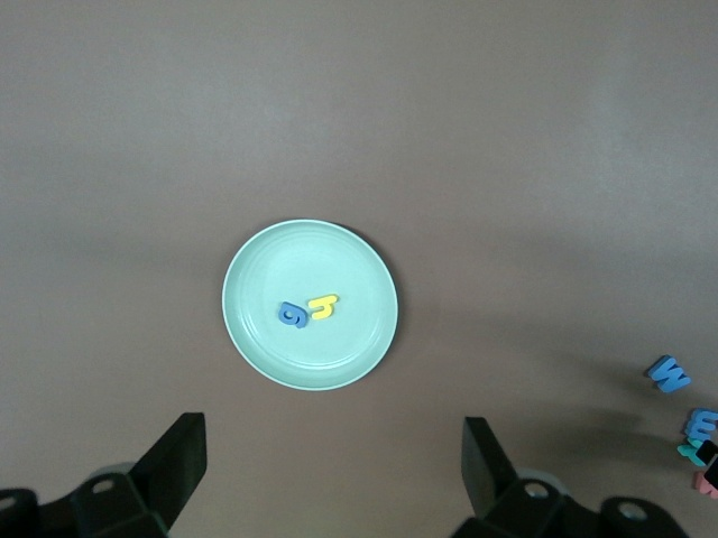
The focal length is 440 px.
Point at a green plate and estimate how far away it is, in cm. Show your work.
Position in the image: (297, 262)
Endpoints: (222, 304), (397, 304)
Apparent size = 397 − 222 = 175 px
Actual size ≈ 20.0 cm
Depth = focal length × actual size ÷ apparent size = 440 × 20.0 ÷ 175 = 50.3 cm
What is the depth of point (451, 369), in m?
0.514
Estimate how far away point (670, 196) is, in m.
0.451
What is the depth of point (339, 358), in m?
0.514
